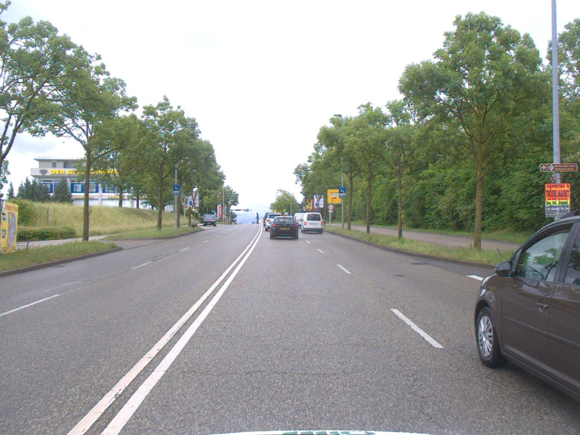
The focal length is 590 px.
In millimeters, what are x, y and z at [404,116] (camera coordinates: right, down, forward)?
(5990, -5015, 30561)

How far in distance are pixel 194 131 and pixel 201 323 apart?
134ft

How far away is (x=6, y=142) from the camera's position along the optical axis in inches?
818

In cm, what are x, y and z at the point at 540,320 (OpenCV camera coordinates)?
(218, 85, 507)

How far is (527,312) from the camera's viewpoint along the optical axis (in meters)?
5.20

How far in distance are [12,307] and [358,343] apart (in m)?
6.56

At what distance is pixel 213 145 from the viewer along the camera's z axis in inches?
1865

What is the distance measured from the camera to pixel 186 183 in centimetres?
6044

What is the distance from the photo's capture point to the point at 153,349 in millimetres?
6702

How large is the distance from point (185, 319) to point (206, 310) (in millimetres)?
805

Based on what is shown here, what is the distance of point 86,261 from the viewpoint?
2156 centimetres

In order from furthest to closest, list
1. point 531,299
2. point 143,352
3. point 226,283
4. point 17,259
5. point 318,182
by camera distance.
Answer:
point 318,182, point 17,259, point 226,283, point 143,352, point 531,299

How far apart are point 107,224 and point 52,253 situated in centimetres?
3444

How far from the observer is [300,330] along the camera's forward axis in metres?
7.86

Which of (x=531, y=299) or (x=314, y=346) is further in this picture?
(x=314, y=346)

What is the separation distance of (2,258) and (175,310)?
12.4m

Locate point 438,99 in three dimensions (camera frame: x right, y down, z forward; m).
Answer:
(5.03, -3.83, 19.75)

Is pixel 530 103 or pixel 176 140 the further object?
pixel 176 140

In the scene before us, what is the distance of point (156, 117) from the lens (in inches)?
1863

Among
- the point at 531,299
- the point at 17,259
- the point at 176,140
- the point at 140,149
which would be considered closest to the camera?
the point at 531,299

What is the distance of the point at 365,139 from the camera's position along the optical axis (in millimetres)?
31214

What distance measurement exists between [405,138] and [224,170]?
4086cm

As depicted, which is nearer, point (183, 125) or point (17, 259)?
point (17, 259)
